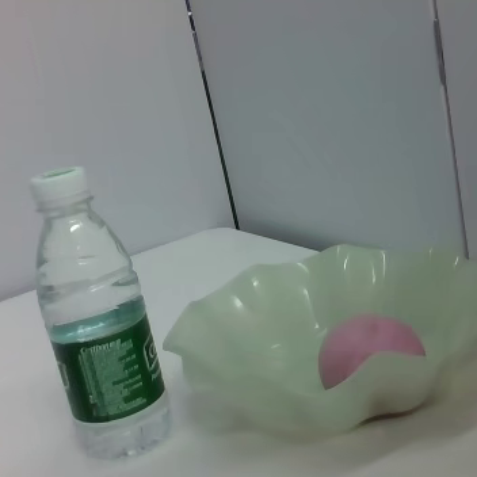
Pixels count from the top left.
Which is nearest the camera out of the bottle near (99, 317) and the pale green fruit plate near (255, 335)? bottle
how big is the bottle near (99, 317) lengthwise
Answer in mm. 177
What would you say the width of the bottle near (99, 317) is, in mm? 59
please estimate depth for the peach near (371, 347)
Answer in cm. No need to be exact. 48
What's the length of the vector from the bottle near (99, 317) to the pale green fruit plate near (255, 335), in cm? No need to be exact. 14
